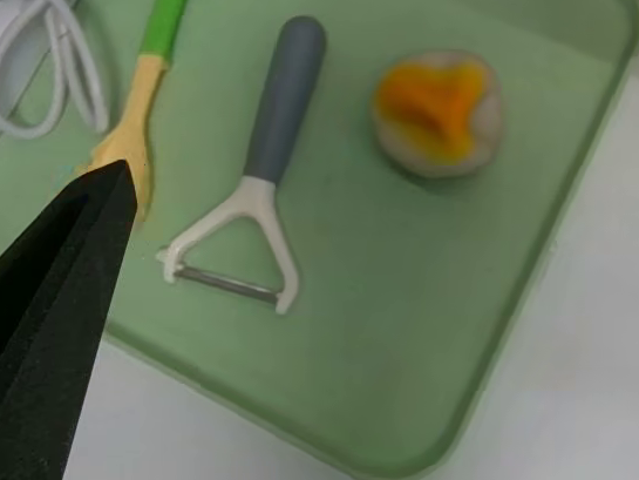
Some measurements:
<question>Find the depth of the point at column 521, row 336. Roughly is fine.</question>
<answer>0.34 meters</answer>
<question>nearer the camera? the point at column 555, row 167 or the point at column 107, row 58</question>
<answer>The point at column 555, row 167</answer>
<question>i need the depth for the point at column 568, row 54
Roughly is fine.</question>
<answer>0.36 meters</answer>
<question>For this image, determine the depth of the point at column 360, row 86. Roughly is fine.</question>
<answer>0.38 meters</answer>
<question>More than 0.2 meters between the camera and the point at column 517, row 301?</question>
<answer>Yes</answer>
